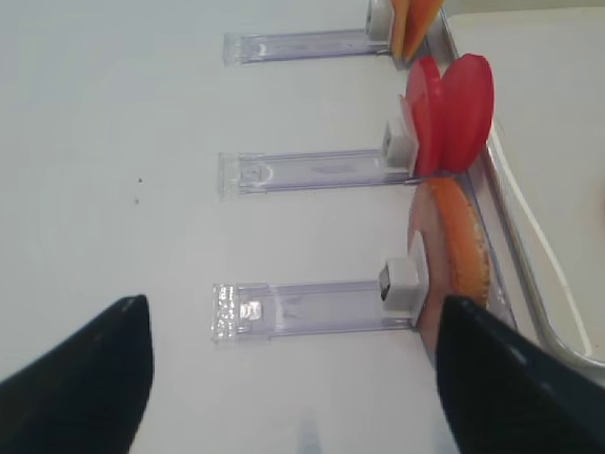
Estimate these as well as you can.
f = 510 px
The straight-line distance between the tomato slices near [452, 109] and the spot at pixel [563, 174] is 11.6 centimeters.
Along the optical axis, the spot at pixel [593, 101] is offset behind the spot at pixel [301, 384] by 11.4 centimeters.
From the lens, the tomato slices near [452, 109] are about 33.9 centimeters away.
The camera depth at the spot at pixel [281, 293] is 34.6 centimeters.
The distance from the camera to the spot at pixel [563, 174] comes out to 39.2 centimeters.
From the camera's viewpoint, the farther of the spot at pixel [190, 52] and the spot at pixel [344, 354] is the spot at pixel [190, 52].
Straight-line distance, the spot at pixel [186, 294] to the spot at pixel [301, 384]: 9.6 centimeters.
